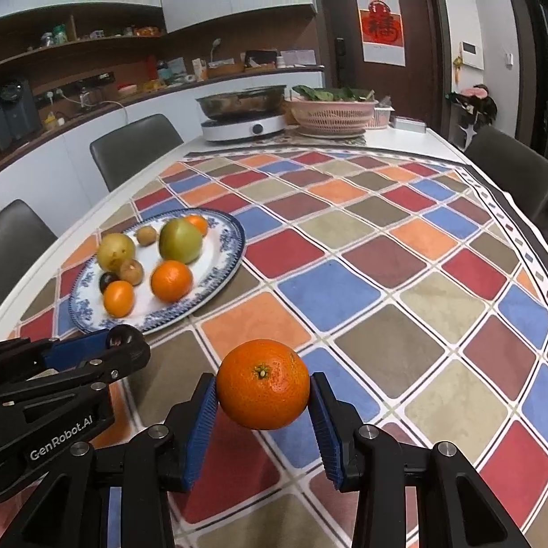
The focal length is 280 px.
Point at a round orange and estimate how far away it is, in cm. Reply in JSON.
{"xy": [262, 378], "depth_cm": 10.4}
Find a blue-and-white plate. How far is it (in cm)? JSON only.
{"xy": [217, 263], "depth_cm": 26.4}
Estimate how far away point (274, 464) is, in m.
0.145
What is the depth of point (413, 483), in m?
0.064
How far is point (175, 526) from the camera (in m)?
0.120
